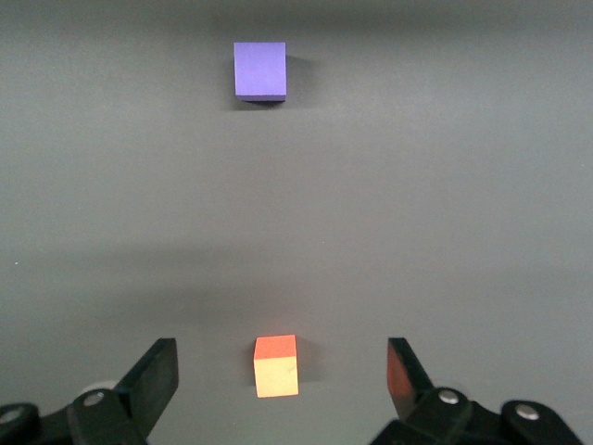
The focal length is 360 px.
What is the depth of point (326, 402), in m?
0.594
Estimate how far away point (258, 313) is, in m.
0.556
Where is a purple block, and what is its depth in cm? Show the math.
Position in the image: (260, 62)
Opposite edges: (260, 43), (260, 100)
Span in the image = 100 - 43 = 57 px
Physical span ≈ 6.5 cm
Distance = focal length * physical span / span in the image = 360 * 6.5 / 57 = 41.1 cm
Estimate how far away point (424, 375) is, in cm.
11.7
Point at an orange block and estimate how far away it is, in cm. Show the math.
Position in the image: (274, 357)
Opposite edges: (254, 367), (296, 365)
Span in the image = sqrt((296 - 254)^2 + (367 - 365)^2) = 42 px
Physical span ≈ 6.1 cm
Distance = focal length * physical span / span in the image = 360 * 6.1 / 42 = 52.3 cm
